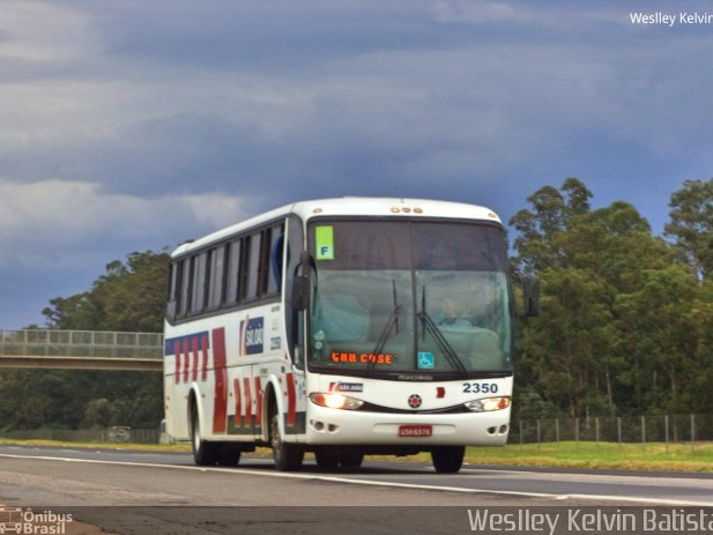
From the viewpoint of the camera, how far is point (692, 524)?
1255 cm

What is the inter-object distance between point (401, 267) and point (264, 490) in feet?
21.0

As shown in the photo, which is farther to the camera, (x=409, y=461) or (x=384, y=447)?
(x=409, y=461)

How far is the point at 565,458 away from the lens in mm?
39089

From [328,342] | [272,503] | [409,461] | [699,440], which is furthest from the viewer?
[699,440]

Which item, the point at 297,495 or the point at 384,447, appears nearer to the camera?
the point at 297,495

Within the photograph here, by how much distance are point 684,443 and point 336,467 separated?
32.6 m

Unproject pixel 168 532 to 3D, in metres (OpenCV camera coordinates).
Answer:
(-1.35, 1.90, 12.23)

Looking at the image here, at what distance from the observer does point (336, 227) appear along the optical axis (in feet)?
80.1

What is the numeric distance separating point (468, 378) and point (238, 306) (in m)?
5.35

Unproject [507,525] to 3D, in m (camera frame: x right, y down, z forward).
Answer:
(1.11, 1.89, 12.44)

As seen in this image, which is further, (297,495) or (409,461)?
(409,461)

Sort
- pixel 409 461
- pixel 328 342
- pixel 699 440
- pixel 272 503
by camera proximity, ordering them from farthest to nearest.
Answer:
pixel 699 440 > pixel 409 461 > pixel 328 342 > pixel 272 503

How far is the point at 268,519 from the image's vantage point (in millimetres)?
13524

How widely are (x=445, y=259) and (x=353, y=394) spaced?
2.44 metres

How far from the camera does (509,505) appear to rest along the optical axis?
14.6 metres

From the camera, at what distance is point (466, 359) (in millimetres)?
23827

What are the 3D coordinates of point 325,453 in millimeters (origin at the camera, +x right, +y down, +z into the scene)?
(-486, 2897, 26469)

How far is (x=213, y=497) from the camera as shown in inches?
663

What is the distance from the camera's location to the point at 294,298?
2345 cm

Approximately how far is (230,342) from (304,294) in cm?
496

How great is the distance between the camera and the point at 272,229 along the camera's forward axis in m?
26.0

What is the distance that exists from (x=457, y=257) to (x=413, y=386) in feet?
6.90
